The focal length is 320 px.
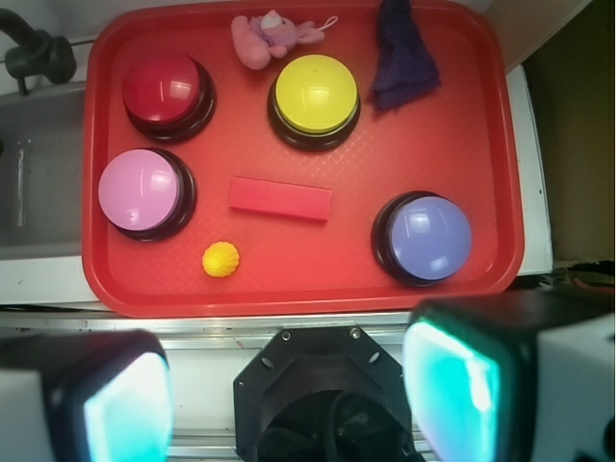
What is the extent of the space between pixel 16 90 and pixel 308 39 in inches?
12.24

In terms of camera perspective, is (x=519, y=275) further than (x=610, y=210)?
Yes

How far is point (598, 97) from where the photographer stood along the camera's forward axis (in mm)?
247

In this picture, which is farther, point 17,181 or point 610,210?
point 17,181

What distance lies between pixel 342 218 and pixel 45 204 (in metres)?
0.292

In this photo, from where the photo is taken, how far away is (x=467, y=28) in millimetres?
312

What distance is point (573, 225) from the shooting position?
0.288 m

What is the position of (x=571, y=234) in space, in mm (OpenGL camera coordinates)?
(273, 1, -290)

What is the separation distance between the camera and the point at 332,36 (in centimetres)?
31.2

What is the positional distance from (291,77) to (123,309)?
251 millimetres

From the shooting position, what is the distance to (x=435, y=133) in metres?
0.308

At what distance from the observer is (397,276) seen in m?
0.288

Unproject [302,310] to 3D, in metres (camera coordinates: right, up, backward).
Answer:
(0.009, -0.066, -0.282)

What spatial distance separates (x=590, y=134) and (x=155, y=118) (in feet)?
1.295

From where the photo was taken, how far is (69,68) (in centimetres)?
29.7

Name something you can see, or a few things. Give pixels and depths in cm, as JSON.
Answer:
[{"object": "red button", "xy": [161, 86], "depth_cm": 27.2}, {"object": "small red bar-shaped block", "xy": [280, 199], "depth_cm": 28.2}, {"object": "red tray", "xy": [290, 290], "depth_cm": 29.4}]

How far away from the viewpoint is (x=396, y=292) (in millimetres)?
290
